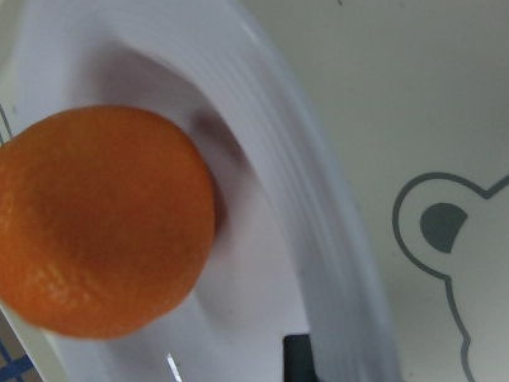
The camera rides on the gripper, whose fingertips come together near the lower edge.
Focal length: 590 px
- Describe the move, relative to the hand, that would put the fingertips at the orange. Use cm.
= left: 5.5 / up: 4.7 / back: 1.9
